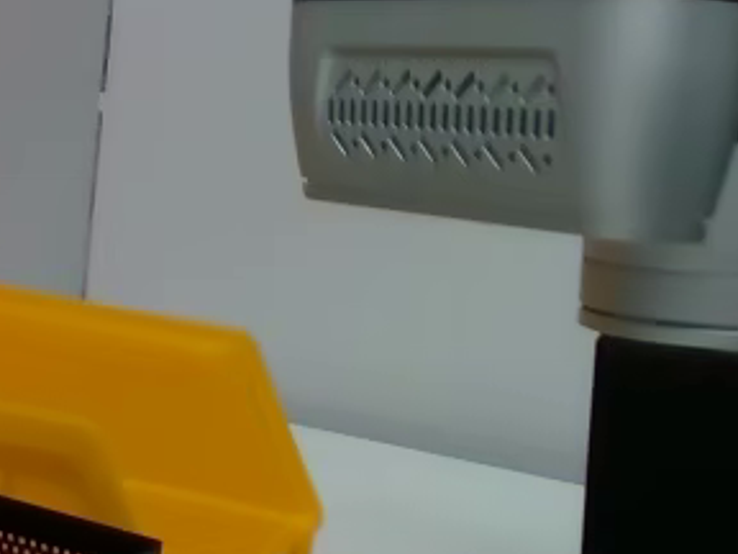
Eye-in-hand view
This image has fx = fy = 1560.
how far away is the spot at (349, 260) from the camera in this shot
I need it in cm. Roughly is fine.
About 89 cm.
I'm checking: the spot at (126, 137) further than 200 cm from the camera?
Nope.
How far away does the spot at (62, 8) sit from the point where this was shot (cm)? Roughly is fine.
That's 84 cm.
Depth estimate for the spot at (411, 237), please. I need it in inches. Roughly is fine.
The depth is 35 in.
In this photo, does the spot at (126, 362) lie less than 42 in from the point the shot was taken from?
Yep.
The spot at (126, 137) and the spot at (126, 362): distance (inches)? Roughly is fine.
That's roughly 15 in.
